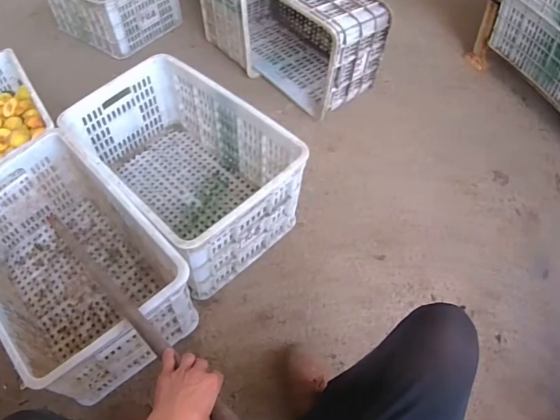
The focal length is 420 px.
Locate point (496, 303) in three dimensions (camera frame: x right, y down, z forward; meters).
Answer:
(0.611, 0.222, 1.032)

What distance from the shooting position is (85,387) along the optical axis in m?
0.71

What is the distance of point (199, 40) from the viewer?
4.968 ft

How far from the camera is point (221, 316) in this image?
0.96m

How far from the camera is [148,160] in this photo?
3.829 ft

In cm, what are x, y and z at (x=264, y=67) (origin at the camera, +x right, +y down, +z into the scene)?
(-2.9, -48.4, 140.0)

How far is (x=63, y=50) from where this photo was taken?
1.67 m

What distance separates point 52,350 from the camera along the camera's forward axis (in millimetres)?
843

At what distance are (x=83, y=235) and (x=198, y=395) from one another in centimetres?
75.1

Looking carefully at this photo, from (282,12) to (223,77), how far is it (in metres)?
0.38

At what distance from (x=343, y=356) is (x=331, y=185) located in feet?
1.55

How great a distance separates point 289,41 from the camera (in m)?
1.48

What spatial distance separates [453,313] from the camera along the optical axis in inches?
18.10

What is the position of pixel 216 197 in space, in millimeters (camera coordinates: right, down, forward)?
(-169, -33, 1116)

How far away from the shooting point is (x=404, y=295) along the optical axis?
40.23 inches
